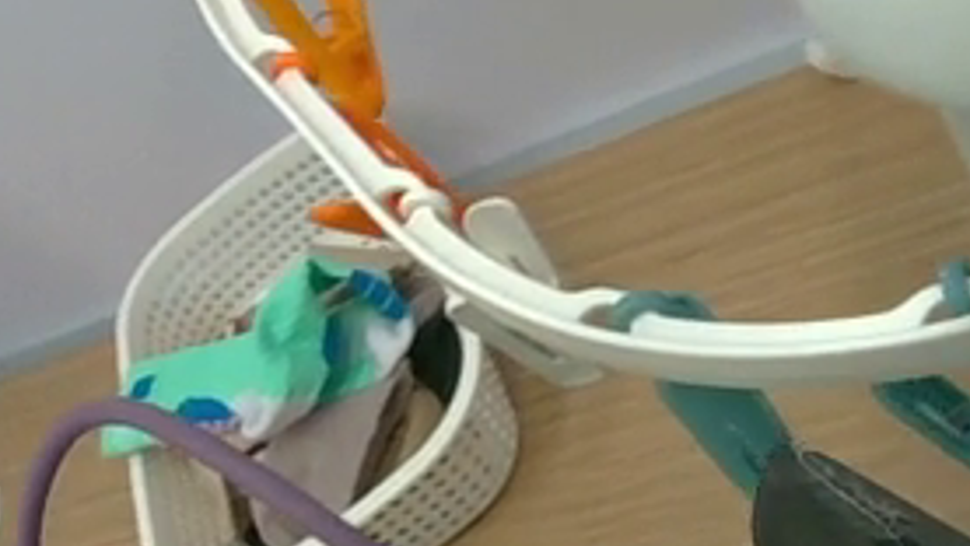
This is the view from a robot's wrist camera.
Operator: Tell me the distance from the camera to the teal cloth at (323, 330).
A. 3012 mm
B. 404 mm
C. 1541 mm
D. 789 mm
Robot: D
